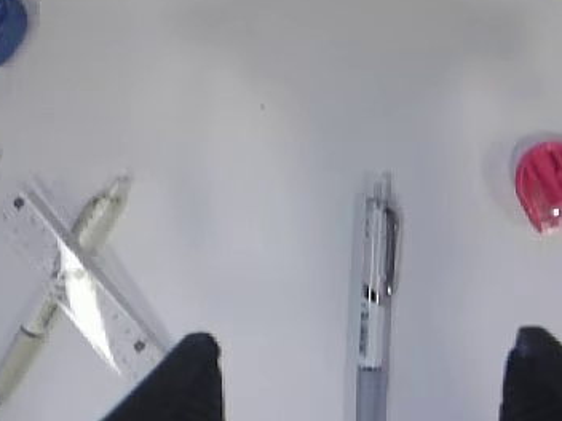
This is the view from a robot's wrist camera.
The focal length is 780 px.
What's the camera's distance to the point at 122,83 (centimeters)? Answer in a sentence.
The depth is 43.4 centimetres.
camera to the point at 331,391 distance pls
I need it in centimeters. Answer in a sentence.
It's 39.7 centimetres away.
Guess how far the point at 294,206 is from the lens. I need it in centimeters. Answer in a sentence.
I'd say 40.4 centimetres.
In this picture, how far from the camera is the point at 332,417 (centimeters)? Tell me briefly.
39.6 centimetres.
Check whether the distance from the camera to the point at 340,48 exceeds 20 centimetres. Reply YES or NO.
YES
